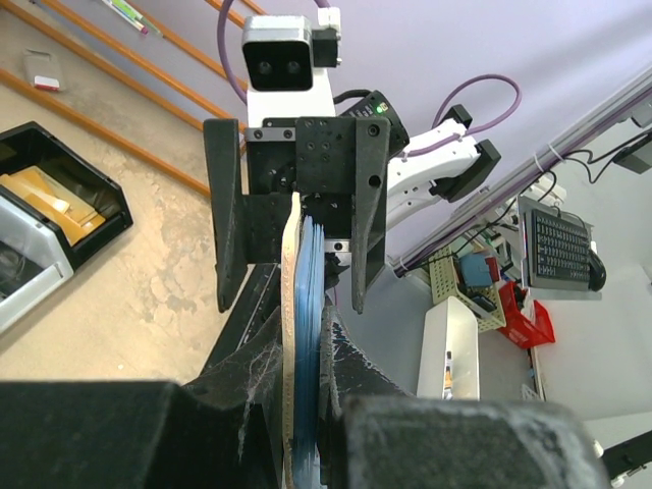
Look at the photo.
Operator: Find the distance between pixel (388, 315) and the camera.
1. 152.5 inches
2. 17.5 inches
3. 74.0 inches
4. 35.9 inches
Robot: 4
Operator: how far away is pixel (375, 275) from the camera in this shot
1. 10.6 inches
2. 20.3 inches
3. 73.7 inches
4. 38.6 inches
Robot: 1
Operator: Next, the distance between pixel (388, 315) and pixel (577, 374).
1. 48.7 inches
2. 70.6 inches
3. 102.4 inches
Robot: 3
